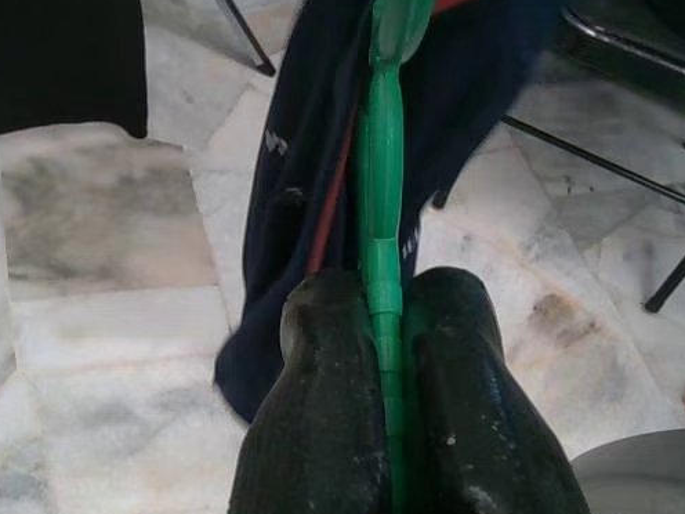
**Compared to pixel <408, 440>, how much farther from the lens is pixel <478, 257>?
a) 91.3 centimeters b) 175.2 centimeters**
a) 91.3 centimeters

**Compared to pixel <156, 430>, how much farther from the lens is pixel <676, 209>?
a) 55.9 centimeters b) 33.5 centimeters**
b) 33.5 centimeters

**Compared to pixel <611, 35>, how much farther from the lens is pixel <613, 382>?
a) 51.1 centimeters b) 86.1 centimeters c) 18.1 centimeters d) 30.4 centimeters**
c) 18.1 centimeters

**Find the distance between pixel <224, 213> and the camera.
a) 95.9 centimeters b) 48.4 centimeters c) 24.4 centimeters d) 12.3 centimeters**
a) 95.9 centimeters

**Give me the direct distance from pixel <408, 440> to pixel <224, 213>.
a) 191.2 centimeters b) 92.0 centimeters**
b) 92.0 centimeters

